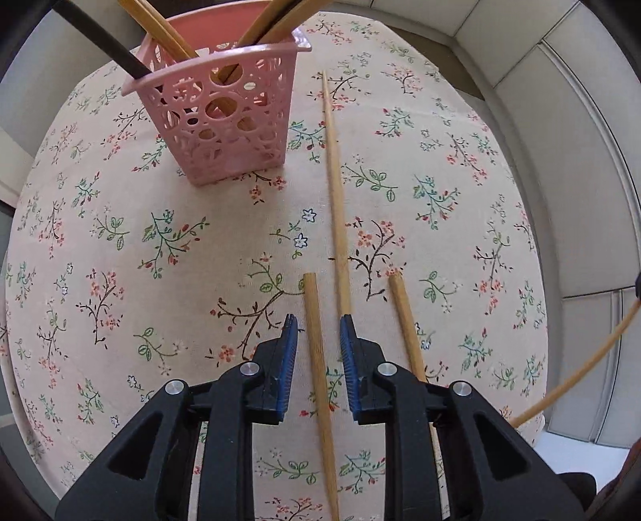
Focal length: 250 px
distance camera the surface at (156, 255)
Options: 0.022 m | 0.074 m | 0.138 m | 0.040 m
0.138 m
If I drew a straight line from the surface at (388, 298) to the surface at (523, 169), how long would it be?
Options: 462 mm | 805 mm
805 mm
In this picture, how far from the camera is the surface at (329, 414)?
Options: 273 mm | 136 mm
136 mm
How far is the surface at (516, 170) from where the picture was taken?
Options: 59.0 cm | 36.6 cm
59.0 cm
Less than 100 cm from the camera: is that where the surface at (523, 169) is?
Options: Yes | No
Yes
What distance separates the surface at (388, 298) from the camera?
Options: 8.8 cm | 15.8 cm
15.8 cm
